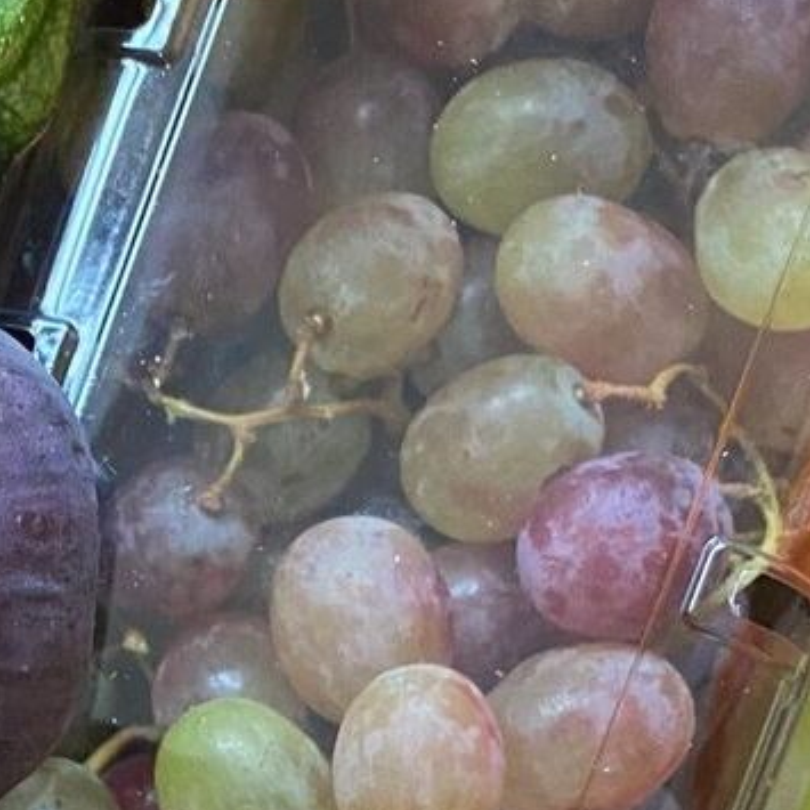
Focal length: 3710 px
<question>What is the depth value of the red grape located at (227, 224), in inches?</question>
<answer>approximately 16.4 in</answer>
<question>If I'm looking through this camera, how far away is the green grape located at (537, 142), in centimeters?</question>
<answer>approximately 40.6 cm</answer>
